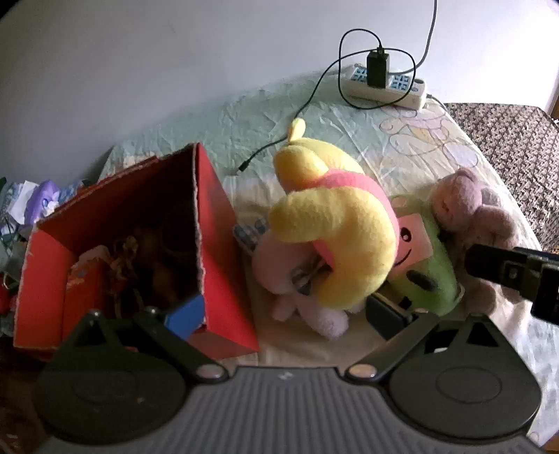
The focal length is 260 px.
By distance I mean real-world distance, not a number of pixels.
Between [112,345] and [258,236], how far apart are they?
224 millimetres

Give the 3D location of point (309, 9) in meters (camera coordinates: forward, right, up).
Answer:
(0.375, 0.041, 0.441)

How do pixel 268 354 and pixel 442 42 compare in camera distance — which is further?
pixel 442 42

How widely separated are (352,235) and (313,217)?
2.7 centimetres

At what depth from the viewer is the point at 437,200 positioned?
214mm

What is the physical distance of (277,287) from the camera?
230 millimetres

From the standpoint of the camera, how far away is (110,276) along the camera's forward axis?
274 millimetres

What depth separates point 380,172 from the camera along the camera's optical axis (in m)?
0.34

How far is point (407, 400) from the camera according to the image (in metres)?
0.05

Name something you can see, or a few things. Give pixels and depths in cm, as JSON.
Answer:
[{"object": "red box", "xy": [217, 251], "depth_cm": 20.4}]

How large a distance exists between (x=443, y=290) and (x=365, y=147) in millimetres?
251

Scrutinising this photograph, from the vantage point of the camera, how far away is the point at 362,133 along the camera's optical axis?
0.39 meters

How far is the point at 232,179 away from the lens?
37.5cm

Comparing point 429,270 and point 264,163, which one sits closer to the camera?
point 429,270

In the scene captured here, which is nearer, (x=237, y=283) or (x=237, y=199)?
(x=237, y=283)

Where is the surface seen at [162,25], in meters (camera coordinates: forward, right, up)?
(0.341, -0.246, 0.402)

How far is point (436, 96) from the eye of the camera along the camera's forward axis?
0.59 meters

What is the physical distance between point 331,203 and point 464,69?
2.418 ft
